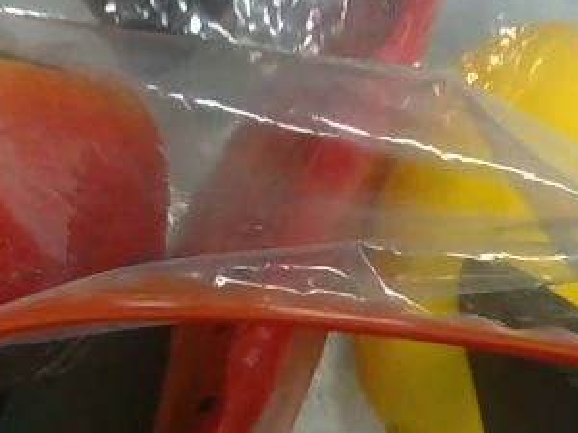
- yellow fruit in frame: 1
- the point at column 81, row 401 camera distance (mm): 101
